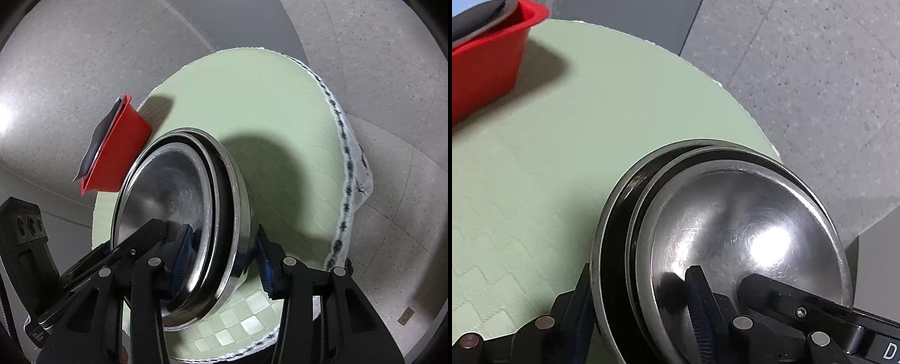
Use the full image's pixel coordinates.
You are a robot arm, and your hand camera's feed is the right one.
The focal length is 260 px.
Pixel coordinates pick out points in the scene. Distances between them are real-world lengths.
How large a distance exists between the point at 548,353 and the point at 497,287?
0.110 m

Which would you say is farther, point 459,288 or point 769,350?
point 459,288

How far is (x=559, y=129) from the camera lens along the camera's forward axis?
0.229m

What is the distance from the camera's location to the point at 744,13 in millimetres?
790

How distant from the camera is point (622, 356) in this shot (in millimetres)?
80

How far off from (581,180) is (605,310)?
140 mm

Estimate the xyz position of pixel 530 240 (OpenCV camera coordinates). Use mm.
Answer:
(-102, 41, 163)

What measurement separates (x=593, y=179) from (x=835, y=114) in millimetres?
932

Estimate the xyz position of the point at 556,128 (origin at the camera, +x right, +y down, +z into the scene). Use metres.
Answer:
(-0.111, -0.052, 0.228)

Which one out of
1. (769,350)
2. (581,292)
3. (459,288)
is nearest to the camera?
(769,350)

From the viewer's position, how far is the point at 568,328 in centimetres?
7.1

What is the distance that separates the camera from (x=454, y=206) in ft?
0.491

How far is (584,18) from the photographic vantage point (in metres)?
1.147

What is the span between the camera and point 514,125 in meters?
0.212

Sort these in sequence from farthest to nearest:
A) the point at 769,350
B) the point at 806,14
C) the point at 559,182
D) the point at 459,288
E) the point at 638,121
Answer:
the point at 806,14
the point at 638,121
the point at 559,182
the point at 459,288
the point at 769,350

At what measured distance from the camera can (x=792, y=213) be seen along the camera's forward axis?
0.166 m

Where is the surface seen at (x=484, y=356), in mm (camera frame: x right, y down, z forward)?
(-56, 52, 50)

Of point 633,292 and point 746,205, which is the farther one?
point 746,205

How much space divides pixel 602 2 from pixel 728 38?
2.178 ft

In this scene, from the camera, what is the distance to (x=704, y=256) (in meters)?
0.140

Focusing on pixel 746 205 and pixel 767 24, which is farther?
pixel 767 24

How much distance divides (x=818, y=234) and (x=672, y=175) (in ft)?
0.379

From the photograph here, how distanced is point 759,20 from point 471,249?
3.261ft
